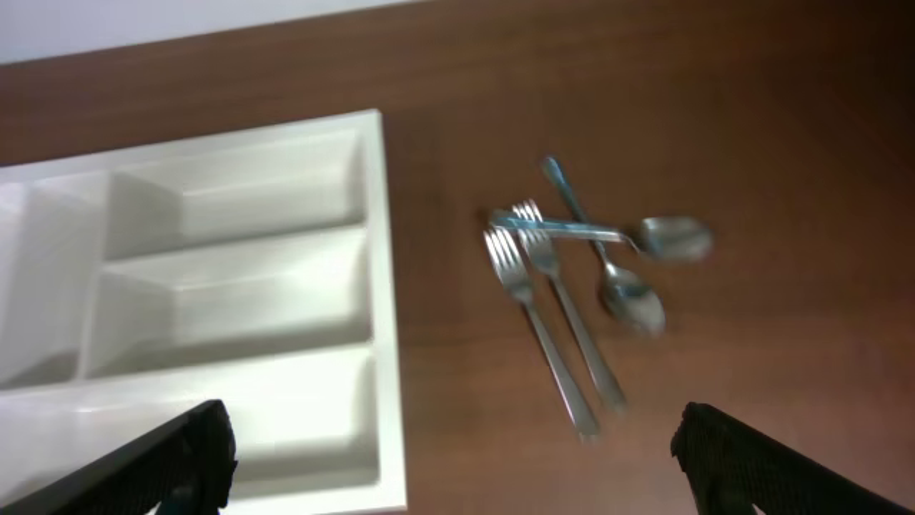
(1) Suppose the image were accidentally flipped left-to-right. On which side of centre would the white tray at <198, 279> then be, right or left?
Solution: right
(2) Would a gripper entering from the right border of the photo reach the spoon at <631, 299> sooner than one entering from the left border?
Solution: yes
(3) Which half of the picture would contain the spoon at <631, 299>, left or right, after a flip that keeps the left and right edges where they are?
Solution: right
